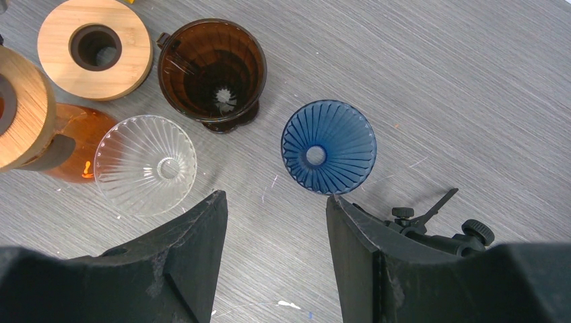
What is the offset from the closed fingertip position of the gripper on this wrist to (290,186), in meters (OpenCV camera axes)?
(0.014, 0.008, 0.211)

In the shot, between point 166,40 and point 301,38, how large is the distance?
16.9cm

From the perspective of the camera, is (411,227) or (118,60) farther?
(118,60)

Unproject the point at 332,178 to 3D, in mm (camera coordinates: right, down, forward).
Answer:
(54, 15, 316)

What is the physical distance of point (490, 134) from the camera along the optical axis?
0.382 m

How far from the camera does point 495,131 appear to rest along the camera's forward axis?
1.255 feet

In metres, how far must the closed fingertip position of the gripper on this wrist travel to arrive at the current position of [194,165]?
0.161

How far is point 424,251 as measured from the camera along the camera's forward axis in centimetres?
7.5

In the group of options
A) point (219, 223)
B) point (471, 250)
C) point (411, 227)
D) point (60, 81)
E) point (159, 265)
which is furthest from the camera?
point (60, 81)

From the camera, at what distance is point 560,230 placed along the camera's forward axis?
37.5cm

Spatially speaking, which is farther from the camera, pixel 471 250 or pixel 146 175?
pixel 146 175

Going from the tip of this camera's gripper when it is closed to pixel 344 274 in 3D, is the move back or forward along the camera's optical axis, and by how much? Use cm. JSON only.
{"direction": "back", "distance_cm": 4.1}

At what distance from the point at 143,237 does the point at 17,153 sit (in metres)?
0.192

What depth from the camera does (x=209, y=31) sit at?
0.970 feet

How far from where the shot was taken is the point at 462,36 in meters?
0.392

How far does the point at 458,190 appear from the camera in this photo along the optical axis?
36.5 centimetres

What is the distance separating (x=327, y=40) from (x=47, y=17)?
0.329 m

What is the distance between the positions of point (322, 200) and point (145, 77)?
0.260 metres

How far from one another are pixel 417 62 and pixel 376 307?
38.9cm

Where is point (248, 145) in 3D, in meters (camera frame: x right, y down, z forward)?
(-0.041, -0.025, 0.362)

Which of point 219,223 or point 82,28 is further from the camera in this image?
point 82,28

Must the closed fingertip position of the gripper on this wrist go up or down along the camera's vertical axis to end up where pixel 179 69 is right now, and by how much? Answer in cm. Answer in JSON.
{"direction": "up", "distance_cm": 11.8}

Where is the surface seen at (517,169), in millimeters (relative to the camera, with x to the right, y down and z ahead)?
(310, 5, 379)

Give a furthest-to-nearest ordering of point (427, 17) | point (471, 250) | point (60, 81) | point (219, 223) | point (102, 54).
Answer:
1. point (427, 17)
2. point (102, 54)
3. point (60, 81)
4. point (471, 250)
5. point (219, 223)

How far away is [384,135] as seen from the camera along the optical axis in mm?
373

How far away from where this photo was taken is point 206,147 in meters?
0.358

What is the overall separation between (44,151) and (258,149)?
20.9cm
